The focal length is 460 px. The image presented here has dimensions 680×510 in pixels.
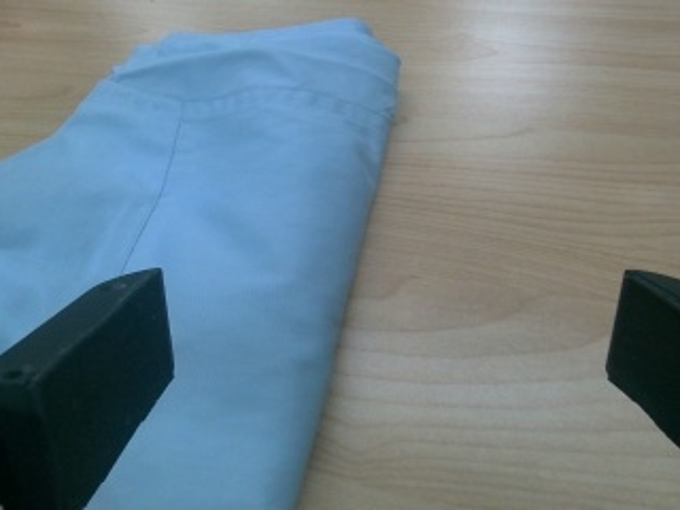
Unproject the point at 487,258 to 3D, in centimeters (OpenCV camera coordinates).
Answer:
(6.6, 0.1, 20.4)

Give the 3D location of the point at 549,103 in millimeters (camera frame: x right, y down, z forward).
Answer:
(114, -83, 249)

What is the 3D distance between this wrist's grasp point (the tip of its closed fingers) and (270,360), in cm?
6.1

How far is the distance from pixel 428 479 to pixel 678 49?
0.906 ft

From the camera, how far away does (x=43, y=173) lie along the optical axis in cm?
19.5

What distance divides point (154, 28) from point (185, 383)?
0.876 feet

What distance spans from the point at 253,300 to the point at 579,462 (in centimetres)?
12.8

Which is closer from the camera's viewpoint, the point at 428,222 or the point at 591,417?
the point at 591,417

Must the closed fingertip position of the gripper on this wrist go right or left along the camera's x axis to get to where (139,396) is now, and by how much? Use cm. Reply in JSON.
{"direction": "left", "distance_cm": 4.6}

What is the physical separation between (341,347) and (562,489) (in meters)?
0.093

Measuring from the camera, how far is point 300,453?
0.148m

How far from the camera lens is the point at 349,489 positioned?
0.162 metres

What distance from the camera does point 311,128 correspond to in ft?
0.667

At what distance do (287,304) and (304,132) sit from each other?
8.1 cm

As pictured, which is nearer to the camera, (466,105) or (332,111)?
(332,111)

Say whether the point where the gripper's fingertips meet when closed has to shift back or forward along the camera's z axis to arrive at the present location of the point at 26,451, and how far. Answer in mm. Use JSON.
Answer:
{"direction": "back", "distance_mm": 54}

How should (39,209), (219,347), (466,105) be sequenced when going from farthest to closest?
(466,105) → (39,209) → (219,347)

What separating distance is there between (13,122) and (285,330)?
238 millimetres

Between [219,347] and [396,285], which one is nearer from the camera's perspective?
[219,347]

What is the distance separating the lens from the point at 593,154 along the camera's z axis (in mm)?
228

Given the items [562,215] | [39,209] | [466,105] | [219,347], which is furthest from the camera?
[466,105]

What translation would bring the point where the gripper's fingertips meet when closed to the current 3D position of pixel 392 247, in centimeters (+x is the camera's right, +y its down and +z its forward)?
(1.3, -1.0, 9.9)

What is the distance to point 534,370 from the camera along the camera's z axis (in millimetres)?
177

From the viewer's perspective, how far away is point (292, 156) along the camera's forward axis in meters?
0.195

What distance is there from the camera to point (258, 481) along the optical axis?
138 mm

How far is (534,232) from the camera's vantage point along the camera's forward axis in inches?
8.21

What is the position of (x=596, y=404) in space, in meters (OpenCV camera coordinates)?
(0.095, 0.056, 0.169)
